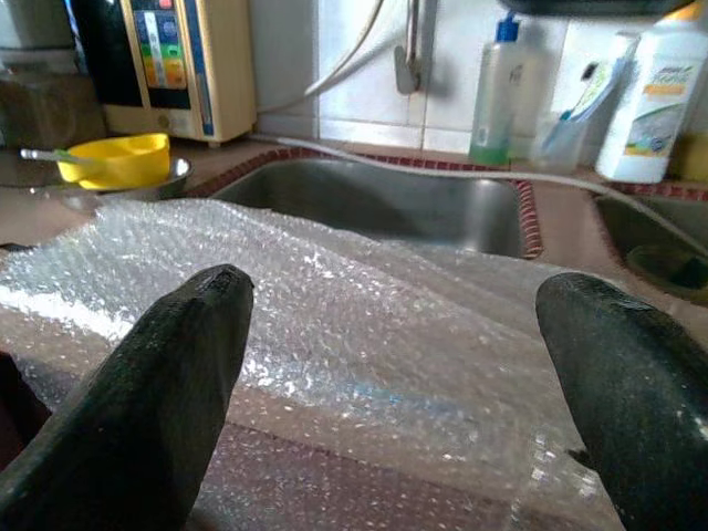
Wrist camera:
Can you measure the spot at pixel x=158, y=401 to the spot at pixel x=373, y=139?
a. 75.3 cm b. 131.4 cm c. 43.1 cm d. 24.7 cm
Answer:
a
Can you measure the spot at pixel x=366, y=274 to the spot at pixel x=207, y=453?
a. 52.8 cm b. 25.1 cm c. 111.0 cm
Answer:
b
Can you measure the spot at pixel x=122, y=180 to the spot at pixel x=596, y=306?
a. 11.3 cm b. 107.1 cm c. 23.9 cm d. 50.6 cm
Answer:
d
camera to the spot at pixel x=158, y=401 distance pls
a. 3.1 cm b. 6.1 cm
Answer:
b
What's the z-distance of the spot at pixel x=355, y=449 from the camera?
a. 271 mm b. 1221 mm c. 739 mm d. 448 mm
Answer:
a
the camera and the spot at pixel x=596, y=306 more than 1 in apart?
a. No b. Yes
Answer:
b
